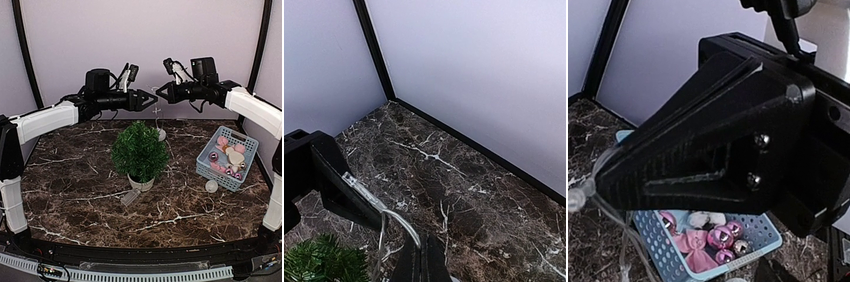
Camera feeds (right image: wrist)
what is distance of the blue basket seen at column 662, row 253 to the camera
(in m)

0.419

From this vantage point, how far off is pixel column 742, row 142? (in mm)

123

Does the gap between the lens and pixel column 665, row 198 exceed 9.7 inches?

nope

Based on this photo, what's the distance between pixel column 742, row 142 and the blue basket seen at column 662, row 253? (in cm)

34.7

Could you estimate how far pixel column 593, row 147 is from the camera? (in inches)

22.6

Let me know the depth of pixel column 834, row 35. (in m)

0.111

